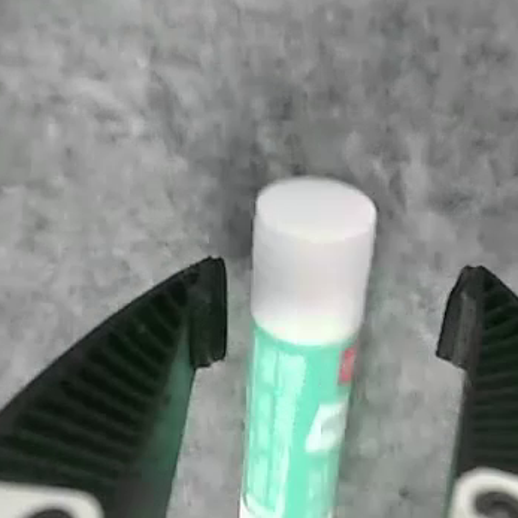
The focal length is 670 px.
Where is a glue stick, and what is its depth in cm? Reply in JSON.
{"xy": [314, 224], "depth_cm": 10.8}
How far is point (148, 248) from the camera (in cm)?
12.8
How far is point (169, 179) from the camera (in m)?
0.123
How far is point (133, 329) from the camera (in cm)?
10.6
